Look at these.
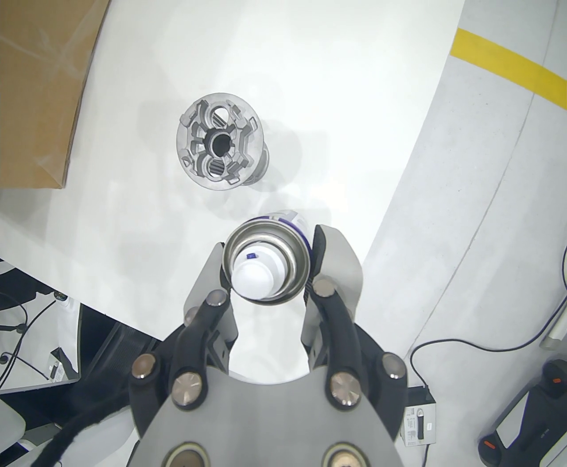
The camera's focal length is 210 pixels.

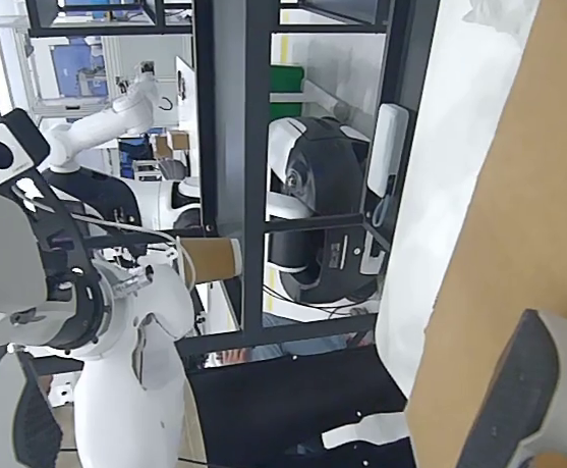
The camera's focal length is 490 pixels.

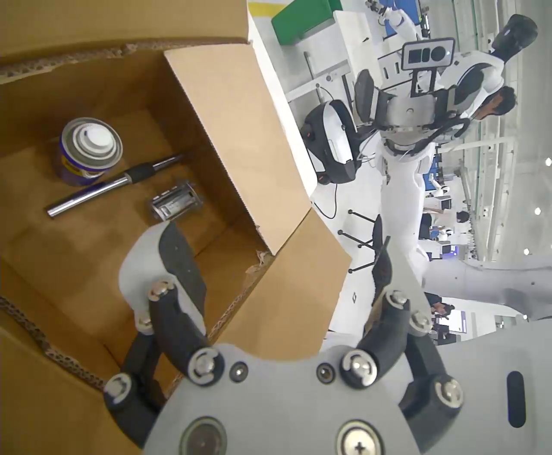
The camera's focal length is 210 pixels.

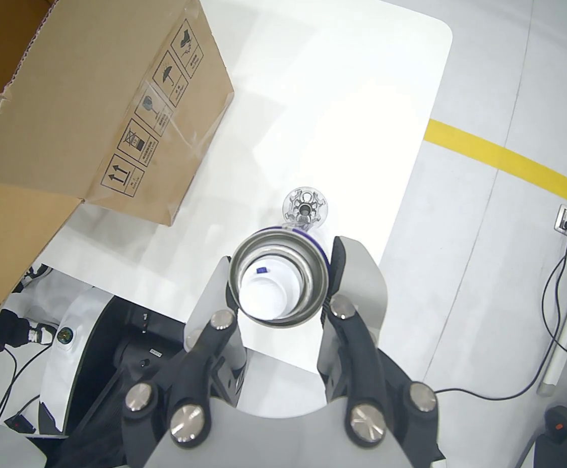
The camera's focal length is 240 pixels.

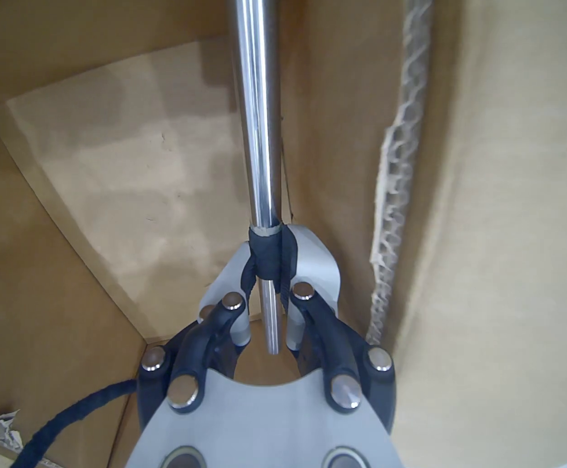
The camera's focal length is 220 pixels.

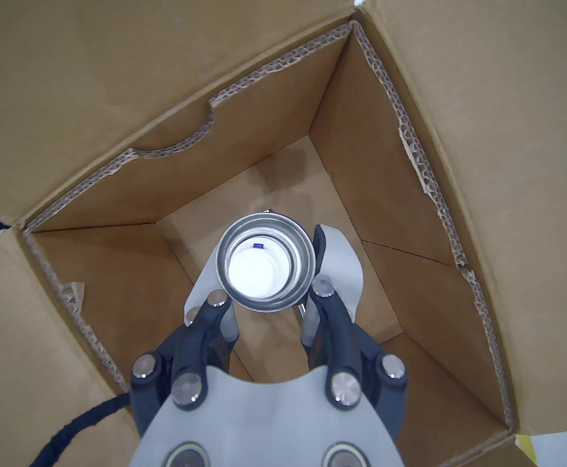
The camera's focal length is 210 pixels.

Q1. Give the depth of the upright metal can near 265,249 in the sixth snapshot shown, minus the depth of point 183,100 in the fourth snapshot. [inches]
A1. -7.8

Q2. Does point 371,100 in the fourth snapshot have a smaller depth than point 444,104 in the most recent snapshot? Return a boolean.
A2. false

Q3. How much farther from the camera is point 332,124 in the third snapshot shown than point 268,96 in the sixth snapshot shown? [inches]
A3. 60.7

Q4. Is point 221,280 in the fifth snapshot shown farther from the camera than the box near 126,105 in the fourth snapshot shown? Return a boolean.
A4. false

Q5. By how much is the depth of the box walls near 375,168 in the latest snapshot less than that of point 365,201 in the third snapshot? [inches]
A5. 120.7

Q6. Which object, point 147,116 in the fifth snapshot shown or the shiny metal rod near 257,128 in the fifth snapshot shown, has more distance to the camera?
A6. point 147,116 in the fifth snapshot shown

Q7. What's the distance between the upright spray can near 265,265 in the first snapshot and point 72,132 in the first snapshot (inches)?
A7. 10.4

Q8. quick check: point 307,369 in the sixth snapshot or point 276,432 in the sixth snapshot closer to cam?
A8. point 276,432 in the sixth snapshot

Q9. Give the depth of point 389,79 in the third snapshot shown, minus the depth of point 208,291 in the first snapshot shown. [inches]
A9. 94.4

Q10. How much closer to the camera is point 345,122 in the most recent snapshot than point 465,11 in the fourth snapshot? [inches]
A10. 33.9

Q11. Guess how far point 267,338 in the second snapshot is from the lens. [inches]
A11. 26.3

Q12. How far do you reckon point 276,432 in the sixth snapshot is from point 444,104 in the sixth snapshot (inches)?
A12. 5.9

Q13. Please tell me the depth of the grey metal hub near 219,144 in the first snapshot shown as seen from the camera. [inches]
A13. 5.1

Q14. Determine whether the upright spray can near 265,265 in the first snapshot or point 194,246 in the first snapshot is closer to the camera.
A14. upright spray can near 265,265 in the first snapshot

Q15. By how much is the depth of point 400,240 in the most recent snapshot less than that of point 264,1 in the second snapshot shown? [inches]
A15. 11.6

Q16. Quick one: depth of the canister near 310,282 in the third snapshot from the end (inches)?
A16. 3.8

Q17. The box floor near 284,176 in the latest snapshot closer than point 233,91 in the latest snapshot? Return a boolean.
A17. false

